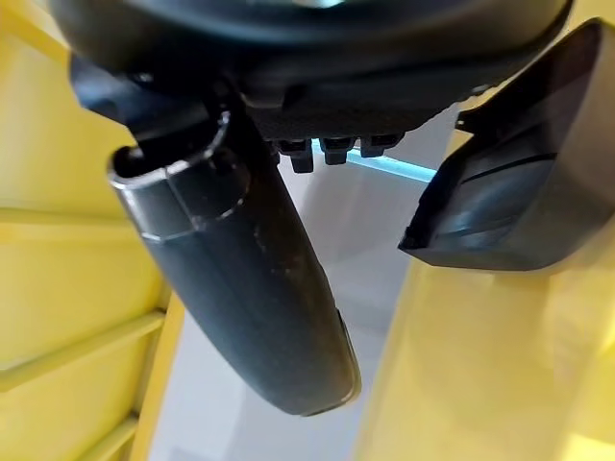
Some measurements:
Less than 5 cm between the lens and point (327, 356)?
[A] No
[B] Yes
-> [A] No
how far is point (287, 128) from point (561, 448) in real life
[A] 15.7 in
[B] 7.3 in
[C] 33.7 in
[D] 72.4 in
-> [B] 7.3 in
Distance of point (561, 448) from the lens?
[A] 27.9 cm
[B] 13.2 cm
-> [B] 13.2 cm
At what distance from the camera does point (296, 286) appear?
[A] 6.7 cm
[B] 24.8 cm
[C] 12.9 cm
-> [A] 6.7 cm
